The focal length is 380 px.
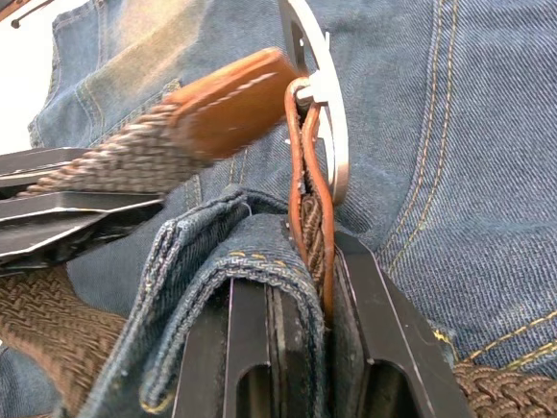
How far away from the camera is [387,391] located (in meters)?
0.058

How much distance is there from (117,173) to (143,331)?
0.166 ft

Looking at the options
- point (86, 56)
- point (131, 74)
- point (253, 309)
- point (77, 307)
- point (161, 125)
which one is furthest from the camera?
point (86, 56)

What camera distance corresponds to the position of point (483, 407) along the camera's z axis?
0.266 ft

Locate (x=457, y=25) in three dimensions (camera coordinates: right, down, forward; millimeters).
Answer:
(78, -79, 164)

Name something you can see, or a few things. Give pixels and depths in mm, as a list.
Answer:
- silver buckle (327, 110): 84 mm

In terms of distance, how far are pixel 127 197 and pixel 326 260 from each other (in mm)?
68

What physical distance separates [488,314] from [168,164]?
0.102 m

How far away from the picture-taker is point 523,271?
111 millimetres

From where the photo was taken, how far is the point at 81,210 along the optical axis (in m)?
0.108

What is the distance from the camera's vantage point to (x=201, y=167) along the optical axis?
11.2cm

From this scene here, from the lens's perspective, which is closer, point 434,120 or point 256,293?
point 256,293

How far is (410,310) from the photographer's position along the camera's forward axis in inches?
2.58

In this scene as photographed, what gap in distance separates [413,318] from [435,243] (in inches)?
2.84

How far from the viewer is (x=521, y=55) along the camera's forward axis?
0.477ft

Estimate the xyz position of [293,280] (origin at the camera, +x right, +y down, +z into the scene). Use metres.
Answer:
(0.003, 0.012, 0.066)

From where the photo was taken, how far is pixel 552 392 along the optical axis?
0.081 m

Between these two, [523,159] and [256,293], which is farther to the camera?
[523,159]
